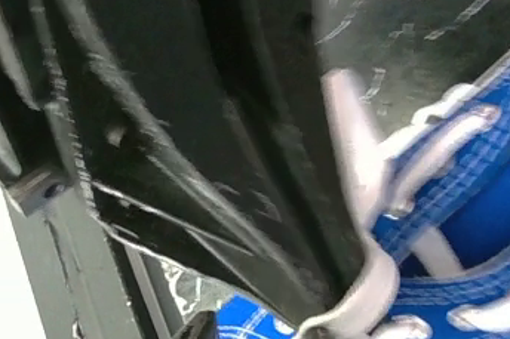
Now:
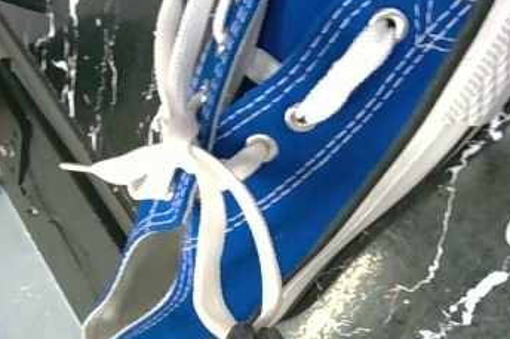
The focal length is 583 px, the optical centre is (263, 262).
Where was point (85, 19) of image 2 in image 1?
hidden
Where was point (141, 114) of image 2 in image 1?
hidden
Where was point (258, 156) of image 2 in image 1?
[401, 328]
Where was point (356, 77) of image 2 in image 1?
out of view
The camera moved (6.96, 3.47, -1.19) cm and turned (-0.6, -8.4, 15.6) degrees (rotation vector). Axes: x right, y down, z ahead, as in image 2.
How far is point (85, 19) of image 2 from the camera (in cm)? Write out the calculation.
Same point in image 1: hidden, so can't triangulate
Estimated depth ≈ 34.5 cm
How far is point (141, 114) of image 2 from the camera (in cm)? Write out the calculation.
Same point in image 1: hidden, so can't triangulate
Estimated depth ≈ 32.6 cm
